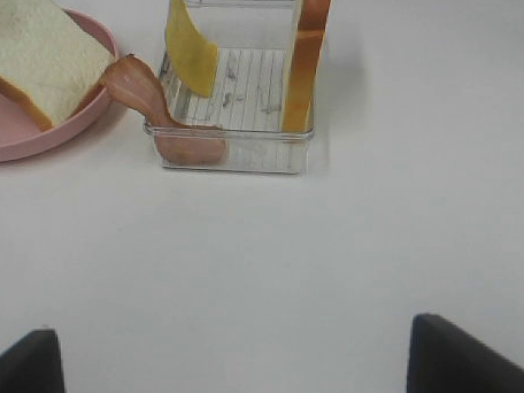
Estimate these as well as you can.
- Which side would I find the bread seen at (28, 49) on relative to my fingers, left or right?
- left
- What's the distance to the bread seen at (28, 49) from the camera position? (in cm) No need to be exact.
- 50 centimeters
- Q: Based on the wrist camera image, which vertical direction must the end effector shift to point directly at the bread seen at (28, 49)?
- up
